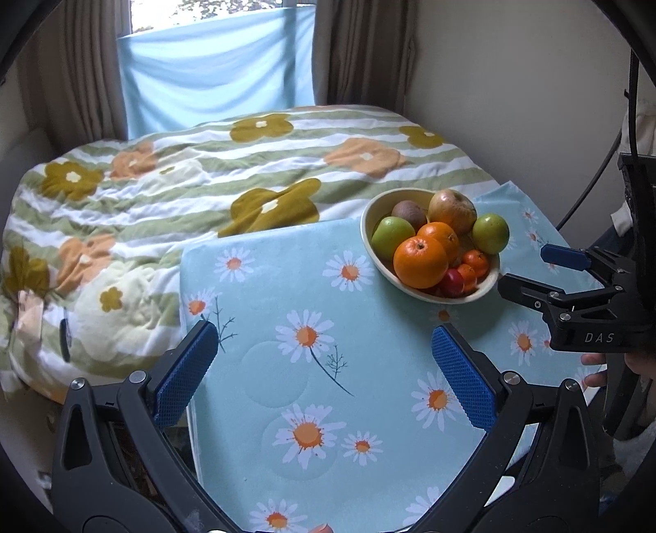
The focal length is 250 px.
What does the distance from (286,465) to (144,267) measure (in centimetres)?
56.7

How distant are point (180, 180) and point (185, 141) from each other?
0.830 feet

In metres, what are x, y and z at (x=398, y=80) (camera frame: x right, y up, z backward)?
(0.436, 1.028, -1.228)

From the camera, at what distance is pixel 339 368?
23.1cm

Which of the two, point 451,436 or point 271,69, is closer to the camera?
point 451,436

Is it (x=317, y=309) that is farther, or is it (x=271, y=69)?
(x=271, y=69)

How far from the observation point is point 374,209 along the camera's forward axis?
13.53 inches

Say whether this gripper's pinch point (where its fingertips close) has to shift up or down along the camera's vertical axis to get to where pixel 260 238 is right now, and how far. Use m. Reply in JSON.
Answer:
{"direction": "up", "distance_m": 0.051}

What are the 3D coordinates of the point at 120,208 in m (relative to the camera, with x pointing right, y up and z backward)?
(-0.702, 0.143, -0.641)

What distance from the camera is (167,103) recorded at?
103.0 cm

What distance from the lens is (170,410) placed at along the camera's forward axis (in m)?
0.063

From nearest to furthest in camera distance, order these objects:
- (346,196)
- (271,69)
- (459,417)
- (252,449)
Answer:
(252,449)
(459,417)
(346,196)
(271,69)

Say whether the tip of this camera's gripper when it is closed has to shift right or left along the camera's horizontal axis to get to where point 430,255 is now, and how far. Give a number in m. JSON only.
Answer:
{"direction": "right", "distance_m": 0.104}

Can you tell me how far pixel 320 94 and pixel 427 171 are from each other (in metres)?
0.887

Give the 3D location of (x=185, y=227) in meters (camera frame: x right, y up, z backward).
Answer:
(-0.374, 0.062, -0.599)

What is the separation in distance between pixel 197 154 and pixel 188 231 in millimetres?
386

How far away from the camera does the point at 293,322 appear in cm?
26.2

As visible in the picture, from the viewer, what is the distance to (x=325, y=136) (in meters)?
0.923

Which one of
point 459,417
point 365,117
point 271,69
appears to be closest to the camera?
point 459,417

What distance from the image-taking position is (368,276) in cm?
30.5

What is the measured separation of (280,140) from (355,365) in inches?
34.06

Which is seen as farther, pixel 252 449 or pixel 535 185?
pixel 535 185

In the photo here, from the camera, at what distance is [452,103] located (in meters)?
1.008

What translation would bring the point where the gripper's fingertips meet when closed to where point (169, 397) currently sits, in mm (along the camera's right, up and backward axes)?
(-54, -17, 66)

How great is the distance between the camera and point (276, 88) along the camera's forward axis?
4.109 ft

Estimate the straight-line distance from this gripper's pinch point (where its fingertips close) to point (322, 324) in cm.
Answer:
13.8

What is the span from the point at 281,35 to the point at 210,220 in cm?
118.7
